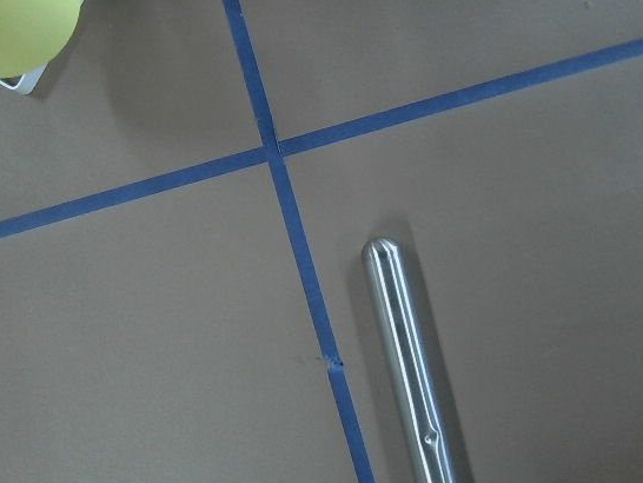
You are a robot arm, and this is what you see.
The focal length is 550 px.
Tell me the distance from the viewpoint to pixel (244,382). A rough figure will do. 0.34 m
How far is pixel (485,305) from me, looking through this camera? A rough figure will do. 0.34 m
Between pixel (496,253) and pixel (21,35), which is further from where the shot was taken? pixel (496,253)
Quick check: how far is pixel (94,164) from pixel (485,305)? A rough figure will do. 0.26 m
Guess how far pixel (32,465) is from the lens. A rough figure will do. 0.34 m
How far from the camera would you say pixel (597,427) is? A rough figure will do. 0.34 m
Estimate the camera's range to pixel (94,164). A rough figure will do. 0.34 m
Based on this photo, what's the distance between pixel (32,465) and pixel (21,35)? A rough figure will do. 0.26 m
